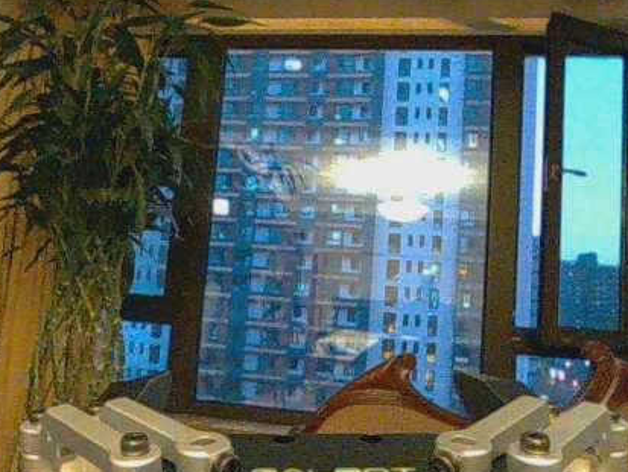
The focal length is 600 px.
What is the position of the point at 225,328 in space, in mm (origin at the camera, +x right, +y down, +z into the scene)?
(-396, 409, 2648)

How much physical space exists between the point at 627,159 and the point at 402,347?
121.3cm

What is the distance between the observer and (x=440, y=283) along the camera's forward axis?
260.1 centimetres

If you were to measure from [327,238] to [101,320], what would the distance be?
3.830ft

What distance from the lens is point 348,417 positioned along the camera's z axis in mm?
1766

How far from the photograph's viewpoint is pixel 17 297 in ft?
7.623

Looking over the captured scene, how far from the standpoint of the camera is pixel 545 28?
8.512 ft

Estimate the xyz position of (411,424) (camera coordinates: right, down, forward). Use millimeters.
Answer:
(278, 541, 1734)

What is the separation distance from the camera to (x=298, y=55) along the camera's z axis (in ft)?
9.022

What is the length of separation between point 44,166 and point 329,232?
127.4cm

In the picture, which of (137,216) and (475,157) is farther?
(475,157)

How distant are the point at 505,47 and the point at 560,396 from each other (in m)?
1.495

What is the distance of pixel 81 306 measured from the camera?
1.731 meters

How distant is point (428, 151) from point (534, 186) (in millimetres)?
471

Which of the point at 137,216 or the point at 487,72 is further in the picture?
the point at 487,72

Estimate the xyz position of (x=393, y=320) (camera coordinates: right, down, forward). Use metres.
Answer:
(0.336, 0.364, 2.600)

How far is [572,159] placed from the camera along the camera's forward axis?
254.1 cm

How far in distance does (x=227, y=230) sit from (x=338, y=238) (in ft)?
1.640

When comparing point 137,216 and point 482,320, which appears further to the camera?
point 482,320

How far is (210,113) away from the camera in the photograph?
8.995 ft

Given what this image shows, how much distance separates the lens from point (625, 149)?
8.330 feet
